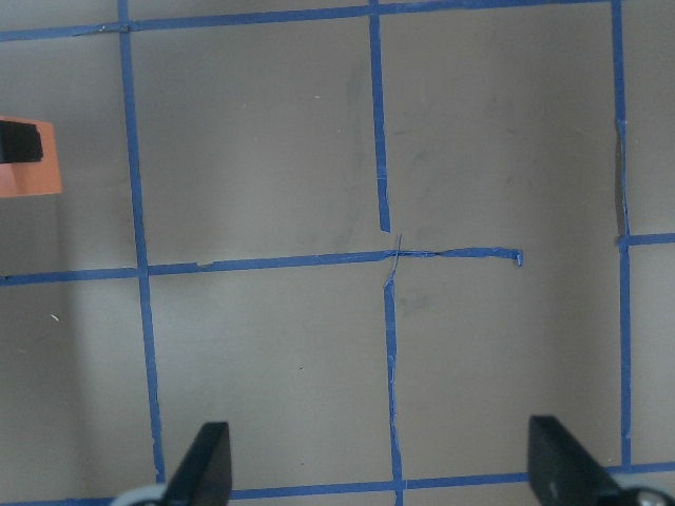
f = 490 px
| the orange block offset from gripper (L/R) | Left by 250 millimeters |
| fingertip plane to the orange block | 228 millimeters |
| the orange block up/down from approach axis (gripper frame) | Up by 94 millimeters |
